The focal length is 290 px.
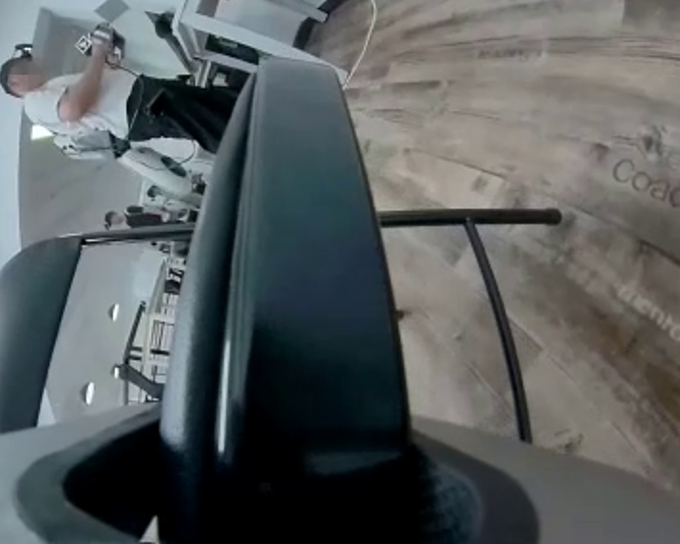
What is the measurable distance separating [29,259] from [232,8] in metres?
2.360

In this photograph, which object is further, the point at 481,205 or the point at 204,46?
the point at 204,46

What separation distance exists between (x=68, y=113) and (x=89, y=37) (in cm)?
39.8

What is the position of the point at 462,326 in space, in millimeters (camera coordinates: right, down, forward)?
(239, 104, 560)

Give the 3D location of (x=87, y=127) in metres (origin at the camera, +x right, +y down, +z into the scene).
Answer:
(-1.232, -0.749, 0.999)

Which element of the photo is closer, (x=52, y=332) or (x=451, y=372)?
(x=52, y=332)

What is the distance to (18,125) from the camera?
129.3cm

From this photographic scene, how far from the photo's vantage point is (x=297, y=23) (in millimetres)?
1761

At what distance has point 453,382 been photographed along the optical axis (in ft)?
1.797

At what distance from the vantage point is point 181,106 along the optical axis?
118.4 cm

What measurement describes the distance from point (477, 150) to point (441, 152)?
0.355ft

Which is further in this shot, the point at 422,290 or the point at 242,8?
the point at 242,8

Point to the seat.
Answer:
(297, 255)

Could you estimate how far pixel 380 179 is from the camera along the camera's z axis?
0.880 m

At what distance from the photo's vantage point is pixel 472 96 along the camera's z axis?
60.3 cm

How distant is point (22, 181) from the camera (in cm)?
155.3

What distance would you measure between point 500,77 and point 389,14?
28.31 inches

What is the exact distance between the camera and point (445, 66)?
0.680 metres
